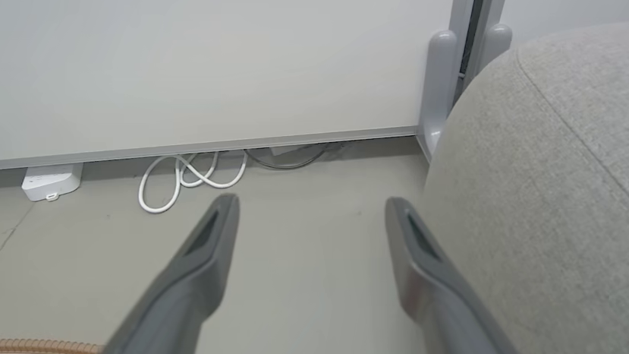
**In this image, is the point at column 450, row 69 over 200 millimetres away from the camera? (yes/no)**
Yes

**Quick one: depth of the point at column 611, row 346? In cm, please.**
Estimated at 14 centimetres.

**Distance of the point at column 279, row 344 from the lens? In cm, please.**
Estimated at 45 centimetres.

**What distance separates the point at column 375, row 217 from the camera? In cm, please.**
The depth is 60 centimetres.

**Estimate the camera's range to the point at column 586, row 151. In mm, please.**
Around 187 millimetres.

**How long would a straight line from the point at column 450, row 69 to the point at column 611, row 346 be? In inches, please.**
They're about 19 inches apart.

